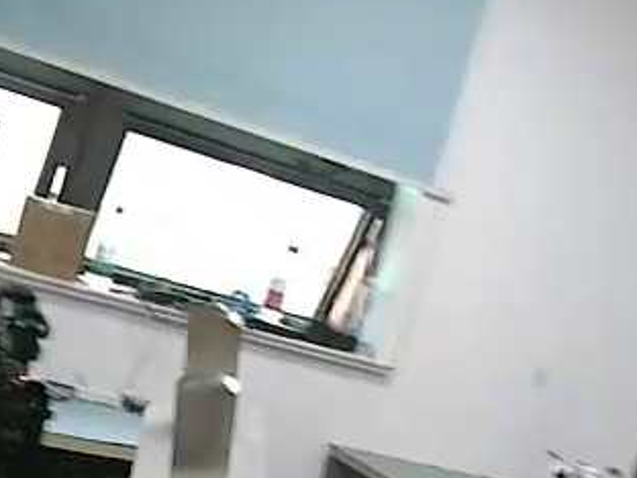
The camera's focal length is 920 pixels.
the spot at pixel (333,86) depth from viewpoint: 2.41 metres.
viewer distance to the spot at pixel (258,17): 2.33 metres.
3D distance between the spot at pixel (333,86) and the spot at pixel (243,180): 0.33 metres.
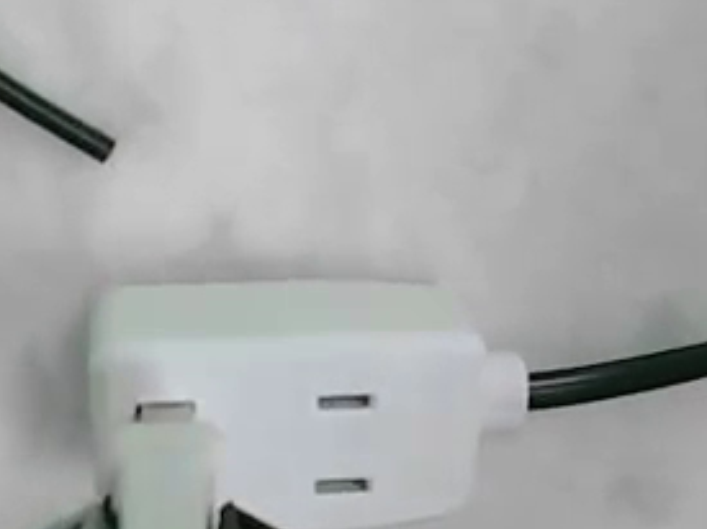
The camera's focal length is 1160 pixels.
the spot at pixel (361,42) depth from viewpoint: 0.15 metres.
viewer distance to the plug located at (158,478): 0.13 metres.
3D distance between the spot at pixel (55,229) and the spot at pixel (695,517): 0.10 metres.
